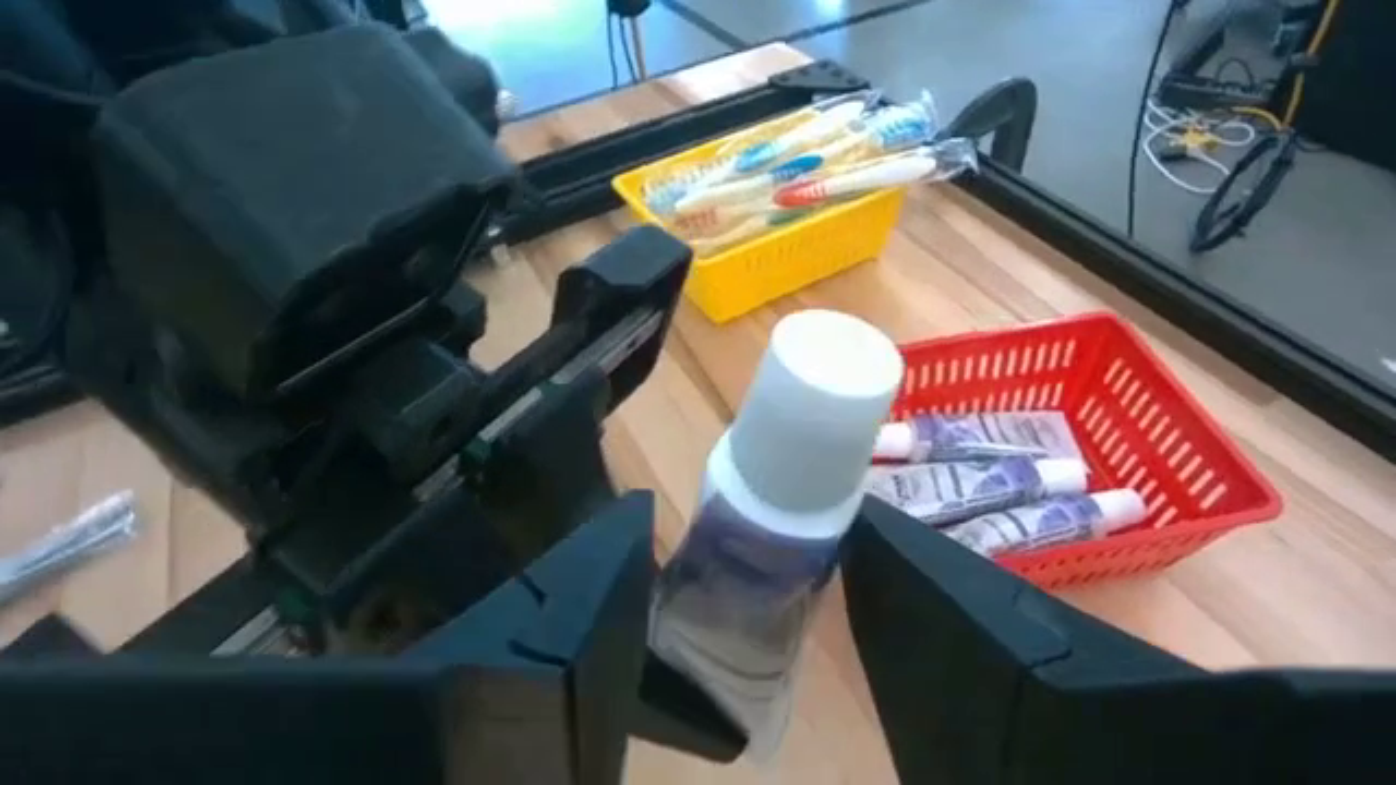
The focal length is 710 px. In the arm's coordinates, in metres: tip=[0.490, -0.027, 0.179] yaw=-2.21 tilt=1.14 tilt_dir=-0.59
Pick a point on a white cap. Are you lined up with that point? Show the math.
White cap: at (819, 382)
Going straight down, the gripper lands at: (760, 515)
Offset right in the image ~ 0.008 m
Offset up in the image ~ -0.003 m
Image right, in the arm's axes = (cos(yaw), sin(yaw)) = (cos(-2.21), sin(-2.21)) = (-0.597, -0.803)
Image up, in the arm's axes = (-sin(yaw), cos(yaw)) = (0.803, -0.597)
Move = offset right * image right + offset up * image up = 0.008 * (-0.597, -0.803) + (-0.003) * (0.803, -0.597) = (-0.007, -0.005) m
New position = tip + move = (0.490, -0.027) + (-0.007, -0.005) = (0.483, -0.032) m
Length of the move = sqrt((-0.007)**2 + (-0.005)**2) = 0.009 m
Lined up (within 0.02 m)? 0.009 < 0.02, so yes
